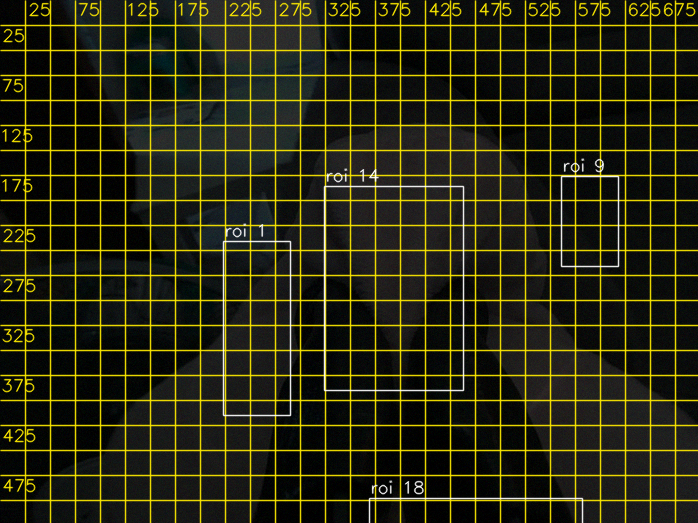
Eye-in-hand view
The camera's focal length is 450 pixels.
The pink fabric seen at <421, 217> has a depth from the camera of eight centimetres.
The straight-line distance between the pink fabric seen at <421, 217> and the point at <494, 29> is sixty-nine centimetres.
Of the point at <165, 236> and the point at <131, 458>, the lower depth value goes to the point at <131, 458>.
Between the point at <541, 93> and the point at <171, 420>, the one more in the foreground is the point at <171, 420>.
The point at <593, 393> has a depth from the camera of twelve centimetres.
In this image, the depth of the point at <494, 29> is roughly sixty-six centimetres.
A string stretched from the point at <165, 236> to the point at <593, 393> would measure ninety-one centimetres.
